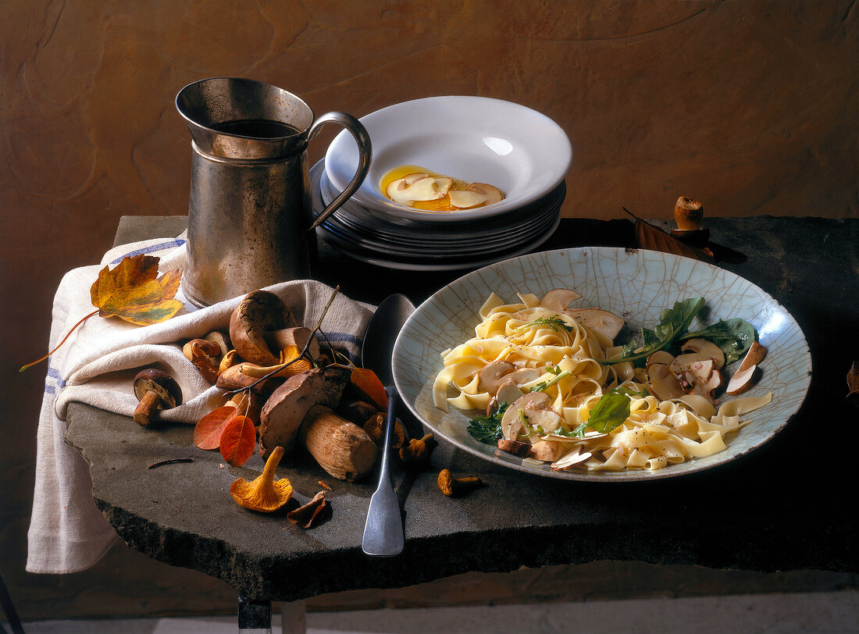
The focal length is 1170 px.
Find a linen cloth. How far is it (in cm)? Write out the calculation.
Pixel: (112, 390)
Endpoints: (26, 560), (318, 282)
Size in pixels = √((318 − 26)² + (560 − 282)²) = 403 px
True size ≈ 34.1 cm
Distance = focal length × true size / size in pixels = 1170 × 34.1 / 403 = 99.0 cm
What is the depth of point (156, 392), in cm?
91.1
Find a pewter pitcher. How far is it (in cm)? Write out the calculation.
Pixel: (251, 186)
Endpoints: (240, 293), (264, 84)
Size in pixels = √((264 − 240)² + (293 − 84)²) = 210 px
True size ≈ 17.5 cm
Distance = focal length × true size / size in pixels = 1170 × 17.5 / 210 = 97.5 cm
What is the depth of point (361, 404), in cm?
89.1
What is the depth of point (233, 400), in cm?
89.8
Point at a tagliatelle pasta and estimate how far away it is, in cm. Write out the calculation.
Pixel: (577, 393)
Endpoints: (448, 350), (724, 445)
Size in pixels = √((724 − 448)² + (445 − 350)²) = 292 px
True size ≈ 21.9 cm
Distance = focal length × true size / size in pixels = 1170 × 21.9 / 292 = 87.8 cm
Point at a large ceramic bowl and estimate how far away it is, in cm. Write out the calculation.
Pixel: (624, 298)
Endpoints: (400, 333), (806, 343)
Size in pixels = √((806 − 400)² + (343 − 333)²) = 406 px
True size ≈ 33.1 cm
Distance = focal length × true size / size in pixels = 1170 × 33.1 / 406 = 95.4 cm
